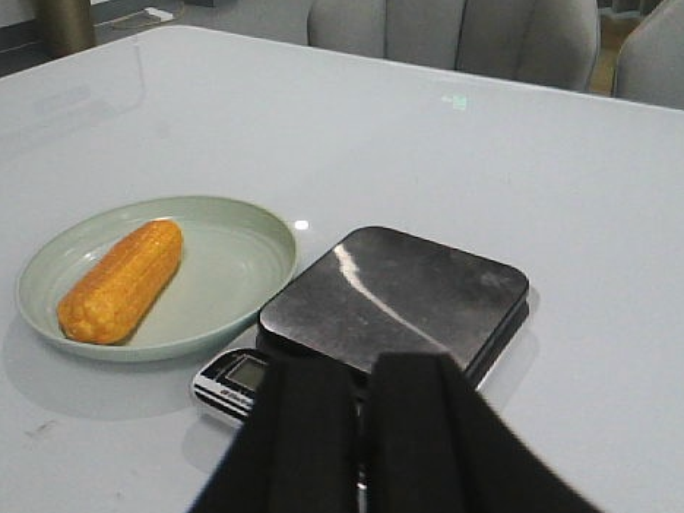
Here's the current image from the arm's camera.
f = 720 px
(1) Give me the width of the corn, please. Roughly is fine. Tell me briefly.
Solution: To fit around the corn, the fingers should spread 5 centimetres.
(2) So how far away from us is the corn in this picture? Roughly is fine. Tell me briefly.
Solution: The camera sees the corn at a depth of 46 centimetres.
